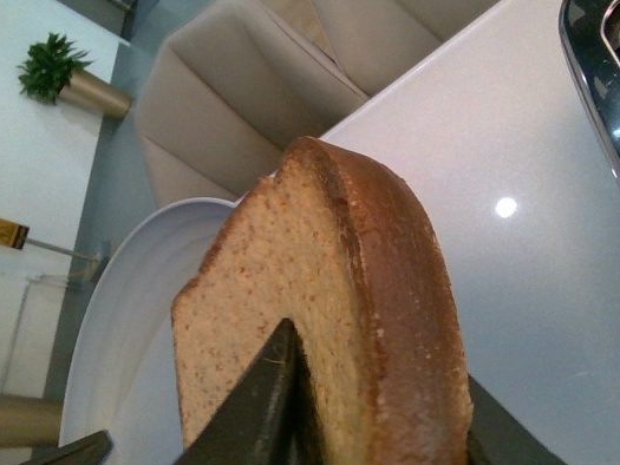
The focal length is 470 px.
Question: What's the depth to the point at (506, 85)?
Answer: 0.473 metres

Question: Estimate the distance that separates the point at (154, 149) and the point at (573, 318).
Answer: 0.721 metres

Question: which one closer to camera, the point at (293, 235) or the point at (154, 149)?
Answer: The point at (293, 235)

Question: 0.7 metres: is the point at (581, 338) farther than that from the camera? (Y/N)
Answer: N

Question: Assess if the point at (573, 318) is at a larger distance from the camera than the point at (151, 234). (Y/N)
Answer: Y

